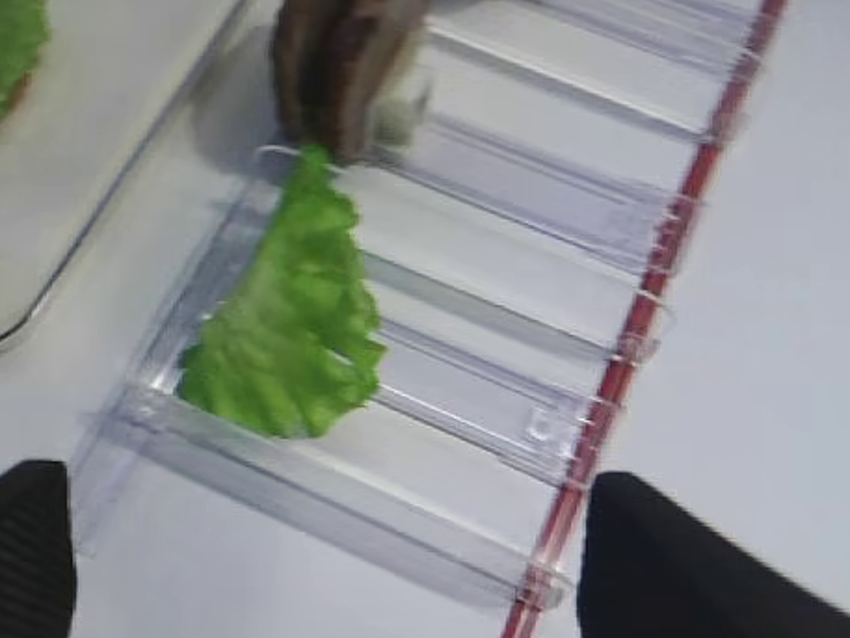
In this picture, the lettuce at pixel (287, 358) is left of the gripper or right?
Left.
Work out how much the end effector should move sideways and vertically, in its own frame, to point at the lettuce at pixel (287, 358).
0.017 m to the left / 0.062 m down.
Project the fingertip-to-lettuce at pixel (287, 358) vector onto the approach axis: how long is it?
About 0.192 m.
